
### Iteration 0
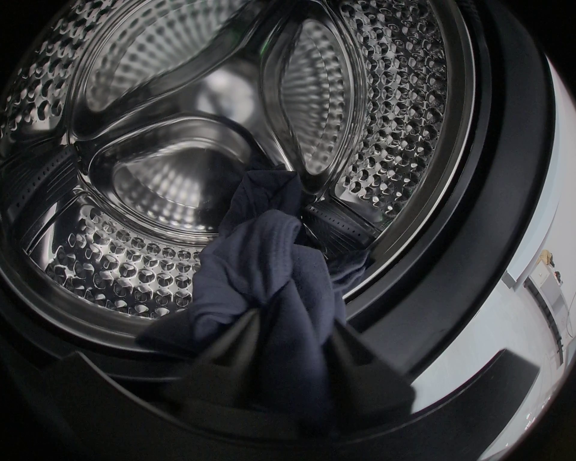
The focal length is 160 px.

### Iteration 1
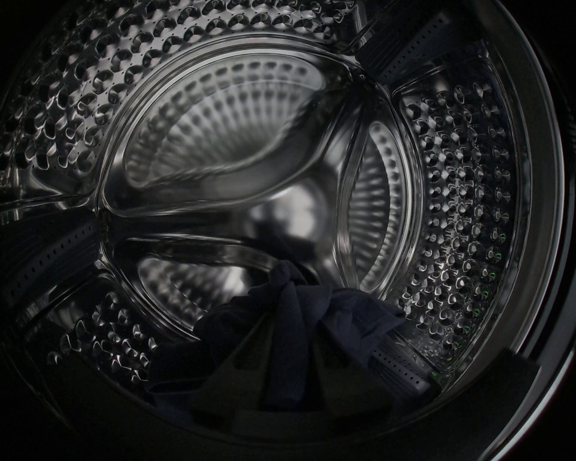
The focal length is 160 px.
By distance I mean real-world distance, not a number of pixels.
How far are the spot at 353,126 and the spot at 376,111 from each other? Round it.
The vector from the spot at 353,126 to the spot at 376,111 has a length of 8 centimetres.
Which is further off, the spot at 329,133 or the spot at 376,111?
Checking the spot at 329,133 against the spot at 376,111, the farther from the camera turns out to be the spot at 376,111.
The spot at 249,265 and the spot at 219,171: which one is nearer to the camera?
From the camera's viewpoint, the closer of the spot at 249,265 and the spot at 219,171 is the spot at 219,171.
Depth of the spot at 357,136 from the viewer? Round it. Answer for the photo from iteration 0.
The spot at 357,136 is at a depth of 28 centimetres.
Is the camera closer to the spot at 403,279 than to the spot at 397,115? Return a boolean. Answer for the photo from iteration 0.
True
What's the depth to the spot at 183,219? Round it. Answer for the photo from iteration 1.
The spot at 183,219 appears at a camera distance of 15 centimetres.
